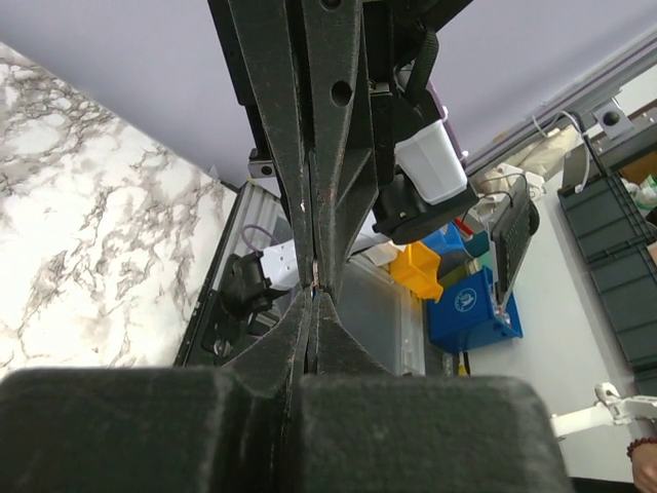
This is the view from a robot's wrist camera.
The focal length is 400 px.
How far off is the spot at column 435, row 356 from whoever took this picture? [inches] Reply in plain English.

The estimated depth of the spot at column 435, row 356 from the camera is 97.2 inches.

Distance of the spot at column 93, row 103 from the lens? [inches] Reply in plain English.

Seen from the camera, the spot at column 93, row 103 lies at a depth of 28.9 inches.

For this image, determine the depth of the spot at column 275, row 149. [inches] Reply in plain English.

Measured from the camera, the spot at column 275, row 149 is 6.4 inches away.

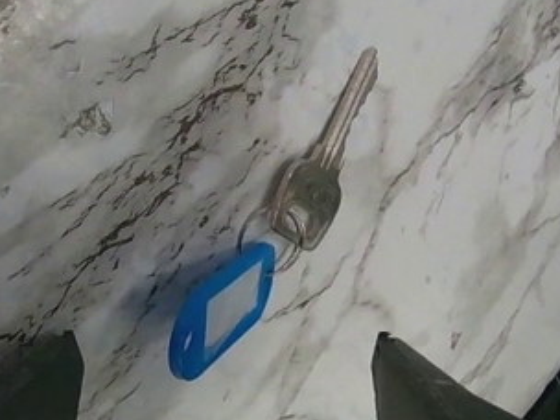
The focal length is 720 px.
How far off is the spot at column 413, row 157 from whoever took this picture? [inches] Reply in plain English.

The estimated depth of the spot at column 413, row 157 from the camera is 8.6 inches.

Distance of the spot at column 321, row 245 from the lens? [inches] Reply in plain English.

Seen from the camera, the spot at column 321, row 245 lies at a depth of 7.9 inches.

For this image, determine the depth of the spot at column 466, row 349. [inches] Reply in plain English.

Measured from the camera, the spot at column 466, row 349 is 11.3 inches away.

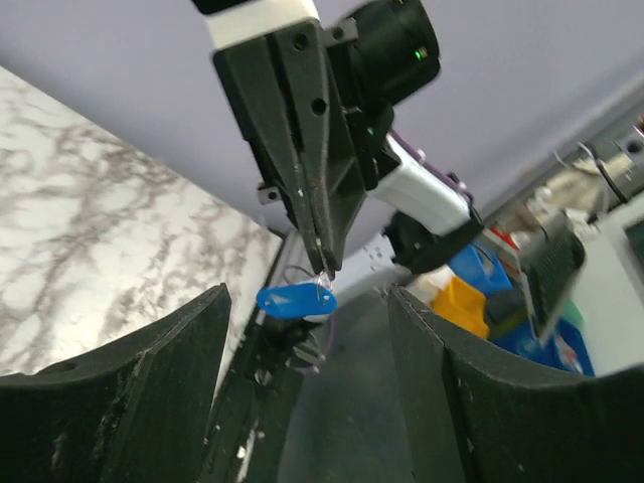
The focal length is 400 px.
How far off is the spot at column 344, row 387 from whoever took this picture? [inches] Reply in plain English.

The estimated depth of the spot at column 344, row 387 from the camera is 32.0 inches.

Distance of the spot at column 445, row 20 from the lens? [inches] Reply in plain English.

Seen from the camera, the spot at column 445, row 20 lies at a depth of 24.3 inches.

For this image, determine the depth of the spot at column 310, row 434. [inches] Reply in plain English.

Measured from the camera, the spot at column 310, row 434 is 28.1 inches away.

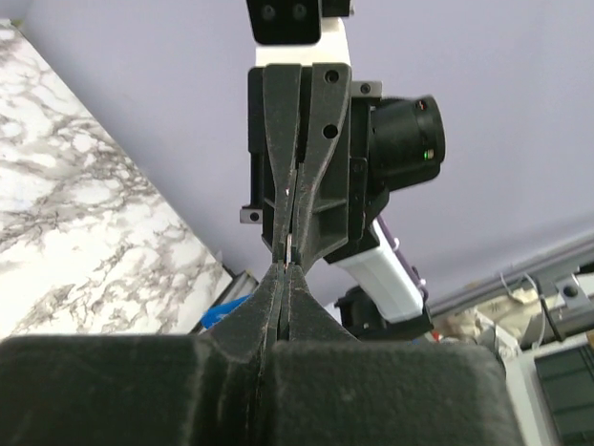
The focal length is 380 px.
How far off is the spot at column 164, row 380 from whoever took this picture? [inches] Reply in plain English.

The estimated depth of the spot at column 164, row 380 from the camera is 1.2 inches.

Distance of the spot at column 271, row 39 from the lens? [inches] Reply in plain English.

Seen from the camera, the spot at column 271, row 39 lies at a depth of 9.1 inches.

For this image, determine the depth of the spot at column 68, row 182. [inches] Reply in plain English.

Measured from the camera, the spot at column 68, row 182 is 28.1 inches away.

